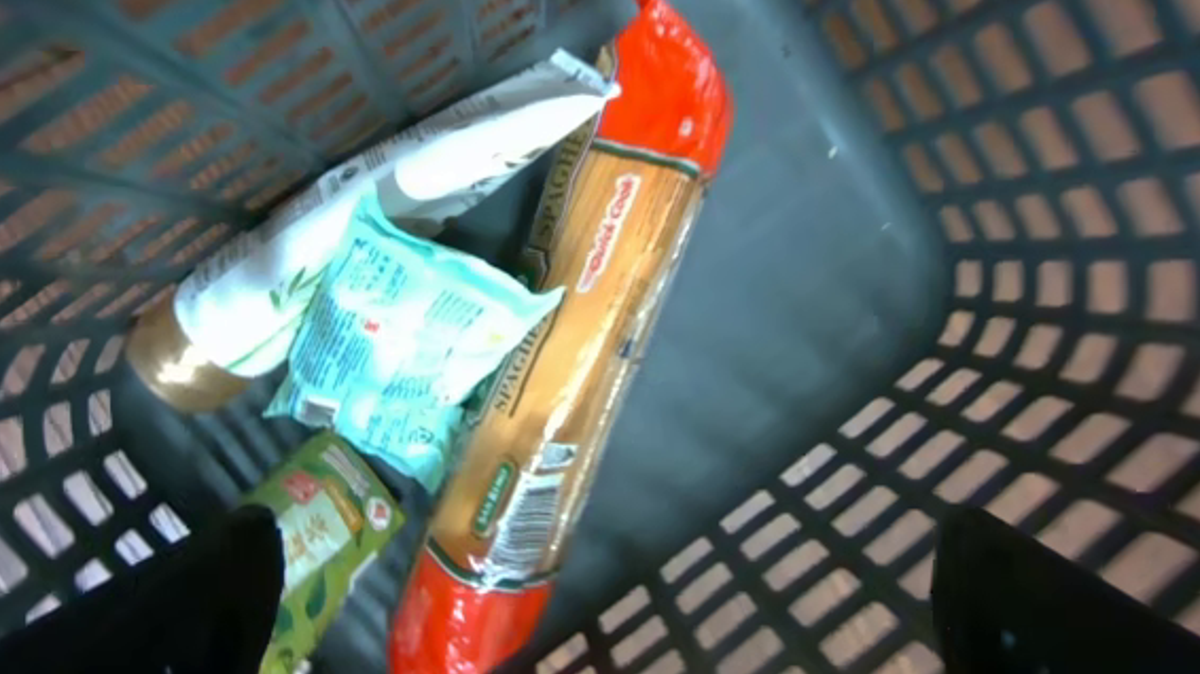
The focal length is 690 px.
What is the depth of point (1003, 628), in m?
0.073
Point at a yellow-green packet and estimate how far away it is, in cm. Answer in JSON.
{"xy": [342, 518], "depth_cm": 27.3}
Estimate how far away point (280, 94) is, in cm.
19.6
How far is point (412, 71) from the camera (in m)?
0.242
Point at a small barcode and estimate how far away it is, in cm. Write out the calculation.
Pixel: (531, 516)
Edge pixels: (510, 575), (543, 474)
Span in the image = sqrt((543 - 510)**2 + (575 - 474)**2) = 106 px
Actual span ~ 4.3 cm
Distance = focal length * actual span / span in the image = 690 * 4.3 / 106 = 28.0 cm
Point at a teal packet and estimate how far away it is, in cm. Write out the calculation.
Pixel: (416, 321)
Edge pixels: (313, 299), (476, 385)
Span in the image = sqrt((476 - 313)**2 + (385 - 299)**2) = 184 px
Actual span ~ 7.4 cm
Distance = focal length * actual span / span in the image = 690 * 7.4 / 184 = 27.8 cm
